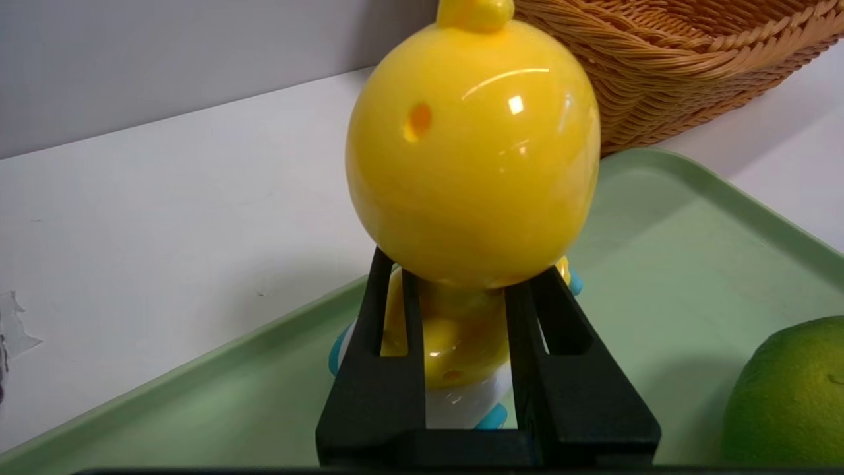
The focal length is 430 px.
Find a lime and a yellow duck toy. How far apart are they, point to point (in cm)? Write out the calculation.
Lime: at (783, 416), depth ≈ 10.7 cm
Yellow duck toy: at (473, 144), depth ≈ 6.5 cm
Difference across the image ≈ 10.3 cm
Depth difference = 10.7 − 6.5 = 4.2 cm
Total distance = √(difference across the image² + depth difference²) = √(10.3² + 4.2²) = 11.1 cm
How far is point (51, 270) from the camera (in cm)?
17.7
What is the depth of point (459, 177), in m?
0.067
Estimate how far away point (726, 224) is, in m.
0.221
